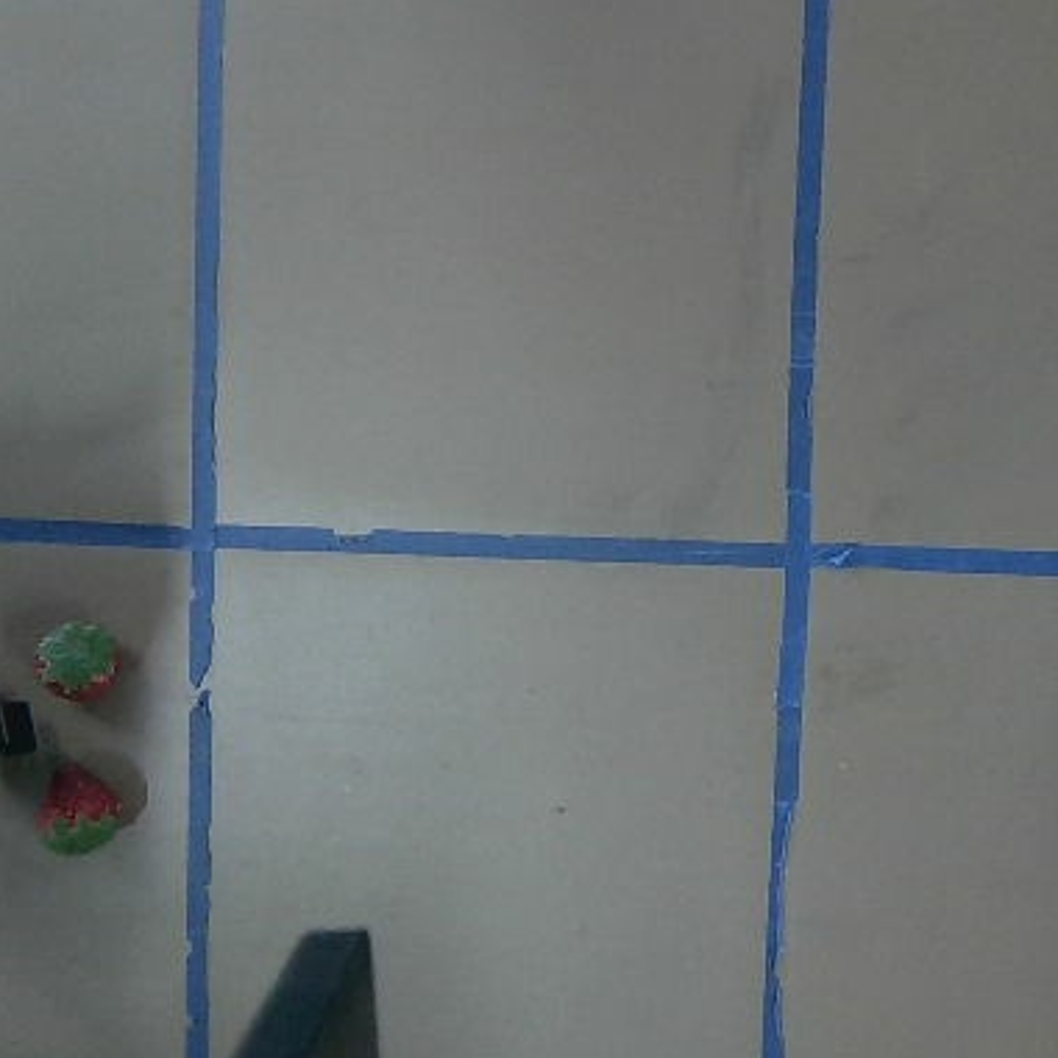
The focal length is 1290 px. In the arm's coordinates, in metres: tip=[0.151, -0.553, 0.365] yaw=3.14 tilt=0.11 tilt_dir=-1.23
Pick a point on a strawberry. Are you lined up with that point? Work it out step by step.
Strawberry: pixel (79, 817)
Going straight down, the gripper lands at: (736, 629)
Offset right in the image ≈ -0.265 m
Offset up in the image ≈ -0.068 m
Image right, in the arm's axes = (cos(yaw), sin(yaw)) = (cos(3.14), sin(3.14)) = (-1.000, 0.002)
Image up, in the arm's axes = (-sin(yaw), cos(yaw)) = (-0.002, -1.000)
Move = offset right × image right + offset up × image up = -0.265 × (-1.000, 0.002) + (-0.068) × (-0.002, -1.000) = (0.265, 0.067) m
New position = tip + move = (0.151, -0.553) + (0.265, 0.067) = (0.416, -0.486) m
Length of the move = √(0.265² + 0.067²) = 0.273 m
Lined up (within 0.02 m)? 0.273 ≥ 0.02, so no
